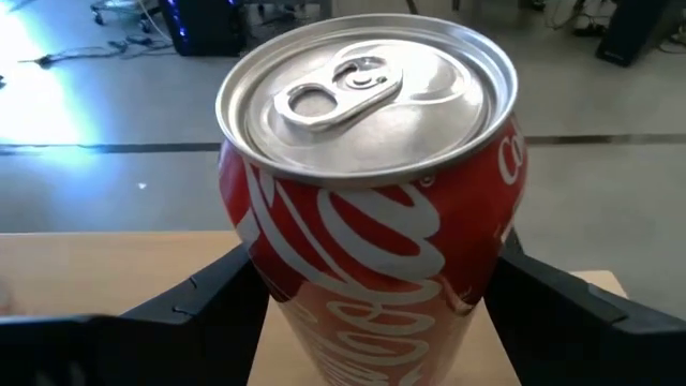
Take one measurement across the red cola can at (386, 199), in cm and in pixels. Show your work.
Real size ~ 5.5 cm
Opposite edges: (226, 207), (521, 194)
Size in the image = sqrt((521 - 226)**2 + (207 - 194)**2) = 295 px
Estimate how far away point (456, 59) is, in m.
0.074
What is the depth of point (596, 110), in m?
2.087
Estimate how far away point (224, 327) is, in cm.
7.0
